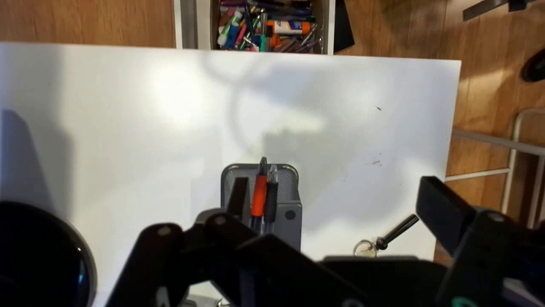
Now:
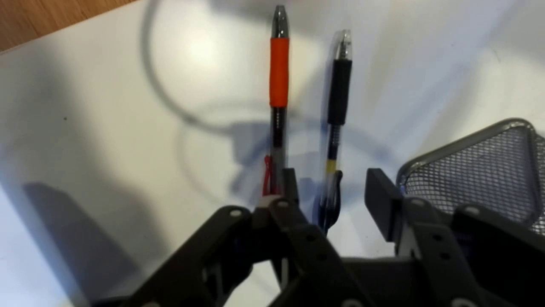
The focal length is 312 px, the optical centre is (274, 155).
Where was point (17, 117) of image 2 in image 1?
[23, 73]
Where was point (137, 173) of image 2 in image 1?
[74, 126]
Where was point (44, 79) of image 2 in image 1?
[49, 61]
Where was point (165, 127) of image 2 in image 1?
[101, 107]
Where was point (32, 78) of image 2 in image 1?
[43, 58]
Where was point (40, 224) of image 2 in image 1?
out of view
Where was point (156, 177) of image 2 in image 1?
[84, 132]
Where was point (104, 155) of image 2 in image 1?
[61, 110]
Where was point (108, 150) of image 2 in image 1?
[65, 108]
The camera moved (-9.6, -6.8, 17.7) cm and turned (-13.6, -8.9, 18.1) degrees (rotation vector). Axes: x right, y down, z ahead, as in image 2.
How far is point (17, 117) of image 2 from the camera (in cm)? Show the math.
Match in image 1: (23, 73)
Lens distortion: small
Without the rotation = (23, 73) rotated by (13.6, 8.9, -18.1) degrees = (59, 77)
Parallax in x = 59 - 17 = 42 px
Pixels from centre = 59 - 274 = -215 px
Depth = (focal length × move right - pixels from centre × move ahead) / parallax = (312 × (-9.6) - (-215) × 17.7) / 42 = (-2995.2 - (-3805.5)) / 42 = 810.3 / 42 = 19.3 cm
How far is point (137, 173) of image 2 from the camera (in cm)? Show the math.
Match in image 1: (74, 126)
Lens distortion: small
Without the rotation = (74, 126) rotated by (13.6, 8.9, -18.1) degrees = (122, 109)
Parallax in y = 109 - 173 = -64 px
Pixels from centre = 109 - 155 = -46 px
Depth = (focal length × move down - pixels from centre × move ahead) / parallax = (312 × (-6.8) - (-46) × 17.7) / (-64) = (-2121.6 - (-814.2)) / (-64) = -1307.4 / (-64) = 20.4 cm
